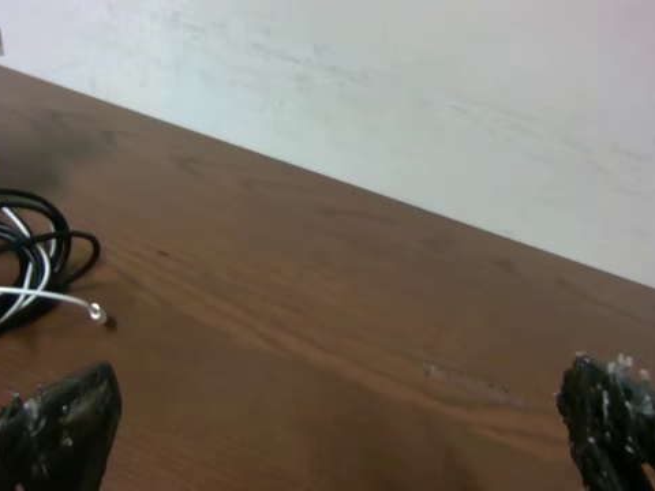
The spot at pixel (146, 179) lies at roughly 21 in from the camera.
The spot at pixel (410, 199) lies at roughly 26 in from the camera.
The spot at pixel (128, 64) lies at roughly 26 in from the camera.
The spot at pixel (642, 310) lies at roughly 21 in from the camera.
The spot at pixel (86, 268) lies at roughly 14 in from the camera.
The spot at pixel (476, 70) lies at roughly 22 in from the camera.
